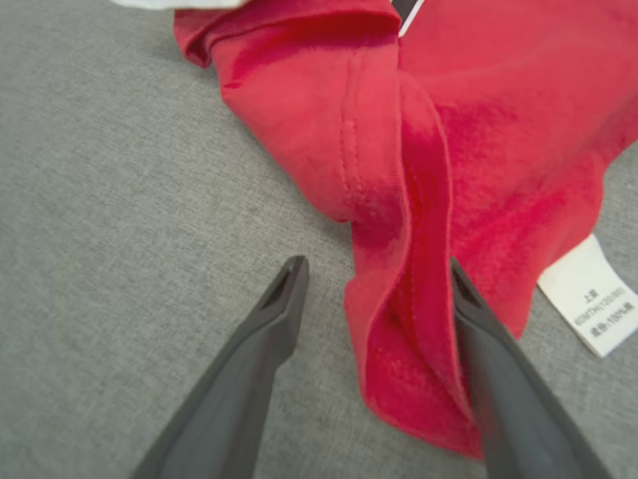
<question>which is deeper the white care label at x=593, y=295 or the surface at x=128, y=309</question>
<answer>the surface at x=128, y=309</answer>
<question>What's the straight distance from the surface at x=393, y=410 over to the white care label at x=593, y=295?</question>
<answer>roughly 2.9 inches</answer>
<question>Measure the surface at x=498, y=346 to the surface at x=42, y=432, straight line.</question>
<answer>roughly 5.3 inches</answer>
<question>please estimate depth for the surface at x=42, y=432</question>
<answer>roughly 4.1 inches</answer>
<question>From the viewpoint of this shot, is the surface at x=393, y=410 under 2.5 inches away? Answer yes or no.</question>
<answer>no</answer>
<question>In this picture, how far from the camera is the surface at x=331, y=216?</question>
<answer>roughly 3.9 inches</answer>
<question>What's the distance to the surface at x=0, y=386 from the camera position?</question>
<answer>roughly 4.5 inches</answer>
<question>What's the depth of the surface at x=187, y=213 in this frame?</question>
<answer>roughly 5.0 inches</answer>
